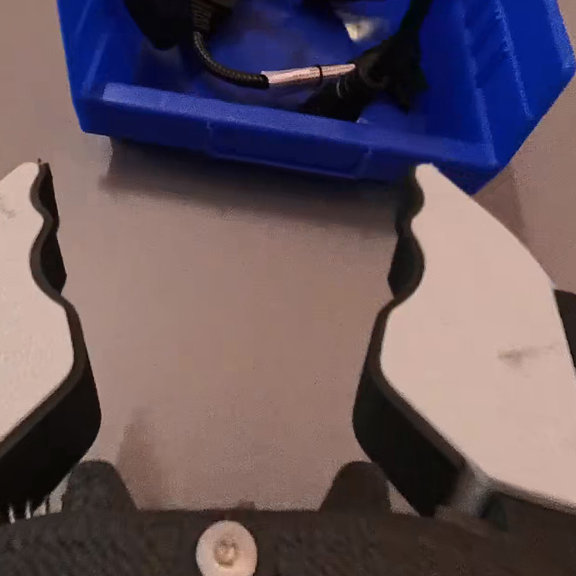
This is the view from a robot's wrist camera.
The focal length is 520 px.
Measured from the camera, the surface at (320,466) is 234 mm away.
Measured from the camera, the blue bin at (532,30) is 234 mm away.
Measured from the camera, the surface at (457,53) is 289 mm away.
Measured from the camera, the surface at (491,161) is 251 mm away.
